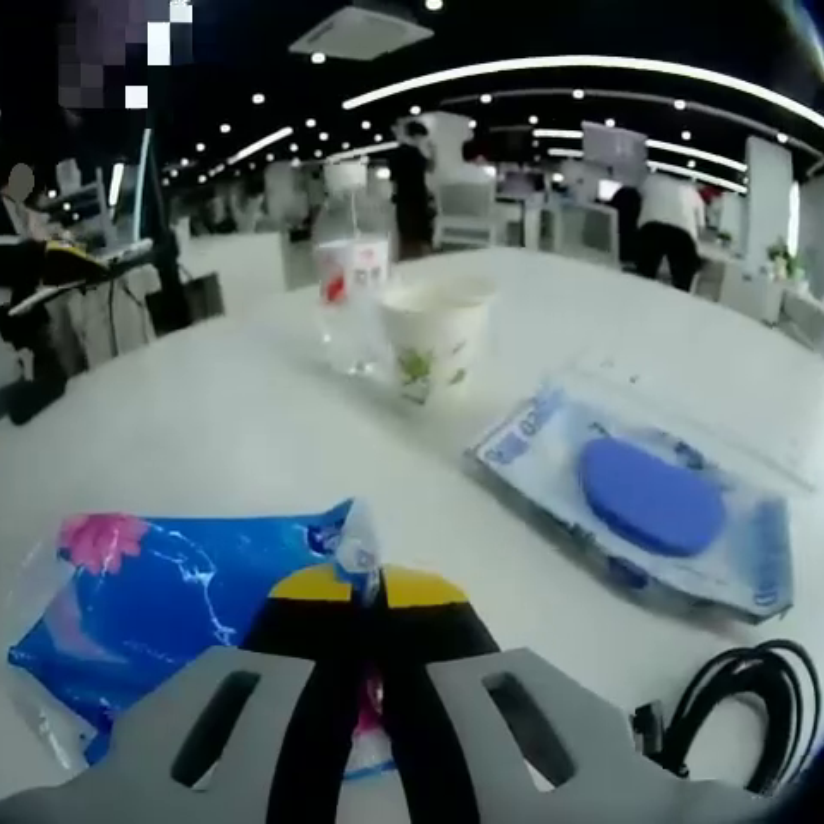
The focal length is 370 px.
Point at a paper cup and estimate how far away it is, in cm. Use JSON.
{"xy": [435, 318], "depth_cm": 20.8}
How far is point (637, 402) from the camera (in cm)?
24.3
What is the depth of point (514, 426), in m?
0.207
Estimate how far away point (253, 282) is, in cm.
183.5
